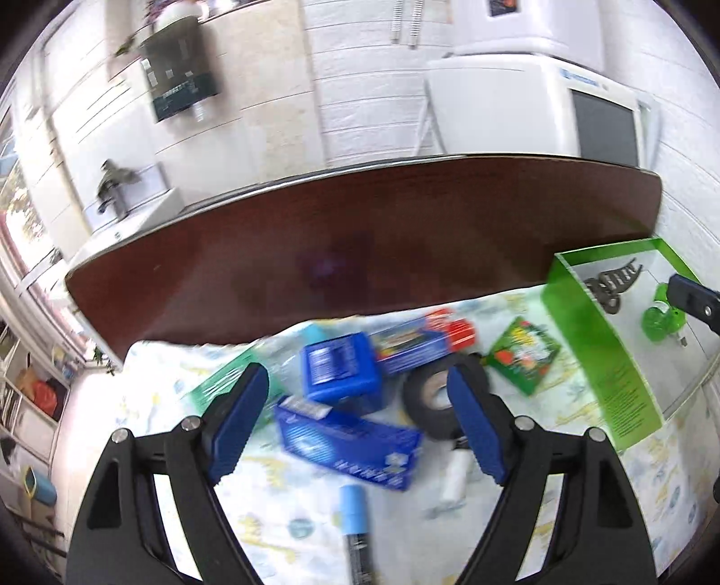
> Camera distance of the spot at x=188, y=177, in cm? Digits only.
59
> How much farther from the camera is the spot at x=393, y=66 than the spot at x=483, y=121, in cm? Digits only.
15
> How far does the spot at x=344, y=383 lie from the point of view of this shot, in cm? Digits only.
19
> what depth is the spot at x=542, y=264 at
Measure in cm. Digits only.
25
> What's the range from the camera to the spot at x=335, y=285, in cm? Digits only.
24
> camera to the spot at x=491, y=321 distance pls
Measure in cm. Digits only.
26
